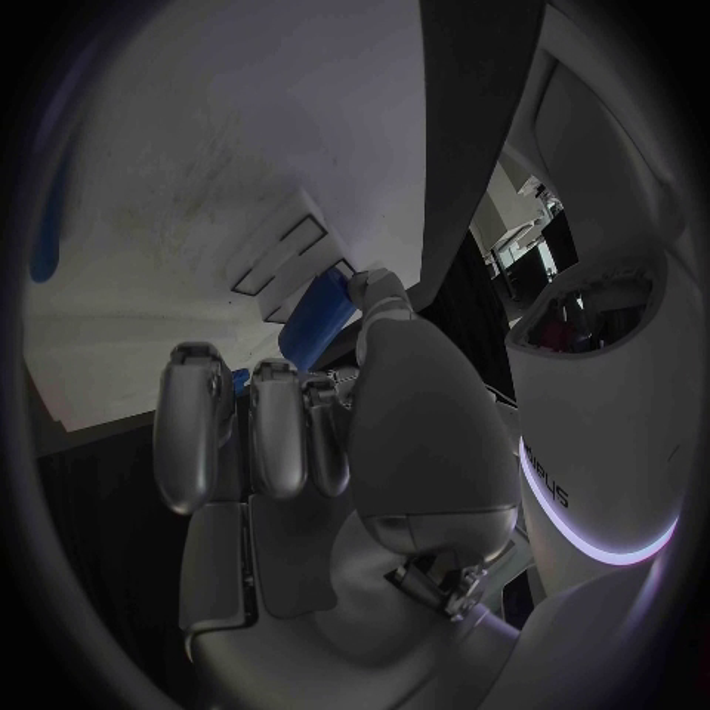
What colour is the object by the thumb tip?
The object by the thumb tip is blue.

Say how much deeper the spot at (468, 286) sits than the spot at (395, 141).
106.3 centimeters

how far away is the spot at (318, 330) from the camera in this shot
12.5 centimeters

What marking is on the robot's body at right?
Dark lettering

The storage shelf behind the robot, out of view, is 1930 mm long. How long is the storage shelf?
1930 mm

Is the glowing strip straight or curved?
Curved

